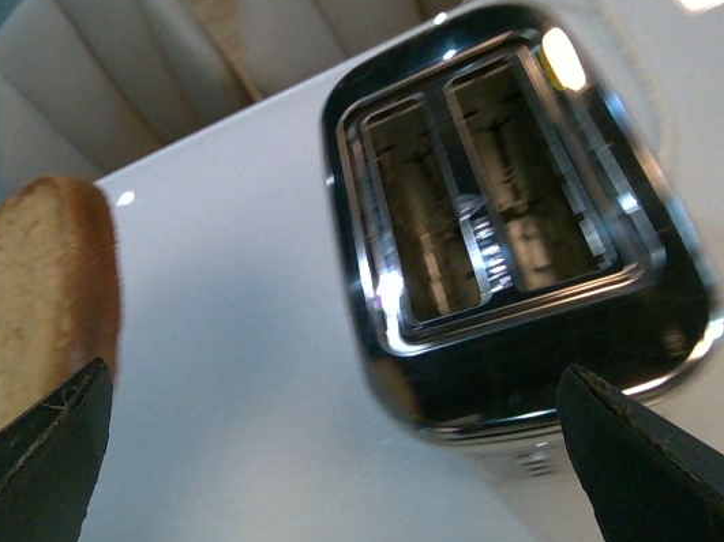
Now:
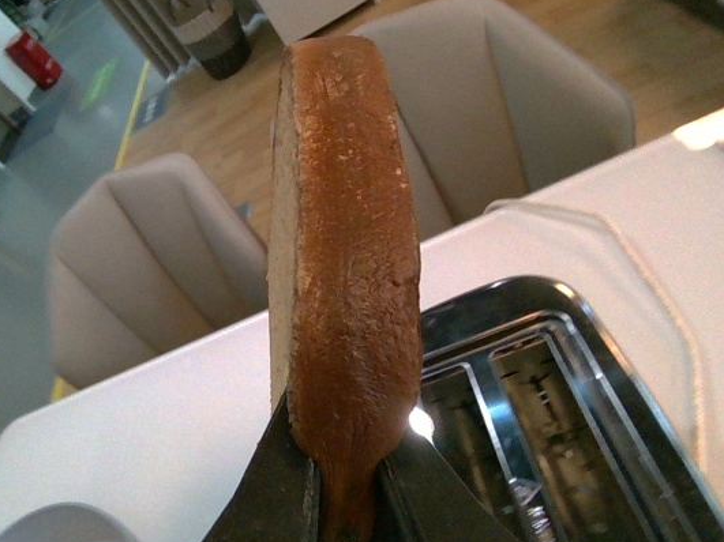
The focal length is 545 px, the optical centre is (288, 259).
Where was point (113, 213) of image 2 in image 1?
[57, 21]
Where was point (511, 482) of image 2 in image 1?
[458, 200]
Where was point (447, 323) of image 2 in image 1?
[404, 59]
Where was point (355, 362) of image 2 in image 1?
moved
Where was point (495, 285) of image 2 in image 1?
[461, 16]
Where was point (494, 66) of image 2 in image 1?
out of view
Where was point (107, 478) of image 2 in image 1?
hidden
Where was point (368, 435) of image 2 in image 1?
on the gripper
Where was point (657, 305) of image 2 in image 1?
[637, 86]
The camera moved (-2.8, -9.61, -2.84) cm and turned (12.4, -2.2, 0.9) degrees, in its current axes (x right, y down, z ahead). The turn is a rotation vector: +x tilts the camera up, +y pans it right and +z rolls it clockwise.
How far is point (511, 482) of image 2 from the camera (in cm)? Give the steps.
Same point in image 1: (458, 200)
Lens distortion: small
Corrected for the turn = (458, 200) rotated by (-12.4, 2.2, -0.9) degrees = (481, 316)
Parallax in y = 316 − 482 = -166 px
Pixels from centre = 316 − 259 = 57 px
Depth = (focal length × move down − pixels from centre × move ahead) ÷ parallax = (545 × (-9.61) − 57 × (-2.84)) ÷ (-166) = (-5237.45 − (-161.88)) ÷ (-166) = -5075.57 ÷ (-166) = 30.6 cm
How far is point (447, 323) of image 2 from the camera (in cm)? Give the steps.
Same point in image 1: (404, 59)
Lens distortion: small
Corrected for the turn = (404, 59) rotated by (-12.4, 2.2, -0.9) degrees = (417, 182)
Parallax in y = 182 − 323 = -141 px
Pixels from centre = 182 − 259 = -77 px
Depth = (focal length × move down − pixels from centre × move ahead) ÷ parallax = (545 × (-9.61) − (-77) × (-2.84)) ÷ (-141) = (-5237.45 − 218.68) ÷ (-141) = -5456.13 ÷ (-141) = 38.7 cm
